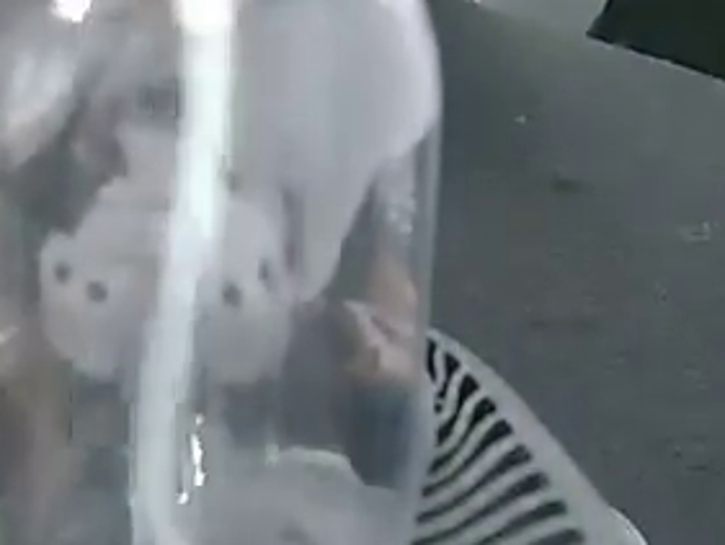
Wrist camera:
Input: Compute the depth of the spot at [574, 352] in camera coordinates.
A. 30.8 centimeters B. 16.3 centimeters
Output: A. 30.8 centimeters
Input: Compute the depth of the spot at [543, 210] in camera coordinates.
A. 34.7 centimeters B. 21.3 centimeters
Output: A. 34.7 centimeters
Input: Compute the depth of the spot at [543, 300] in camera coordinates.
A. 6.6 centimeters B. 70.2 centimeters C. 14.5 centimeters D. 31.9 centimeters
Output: D. 31.9 centimeters
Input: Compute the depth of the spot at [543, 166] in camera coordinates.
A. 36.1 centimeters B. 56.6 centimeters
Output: A. 36.1 centimeters
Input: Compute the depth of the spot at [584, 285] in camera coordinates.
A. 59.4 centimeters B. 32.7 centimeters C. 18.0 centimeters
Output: B. 32.7 centimeters
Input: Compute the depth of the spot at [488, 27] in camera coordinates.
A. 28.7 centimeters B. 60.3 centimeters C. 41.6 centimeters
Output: C. 41.6 centimeters
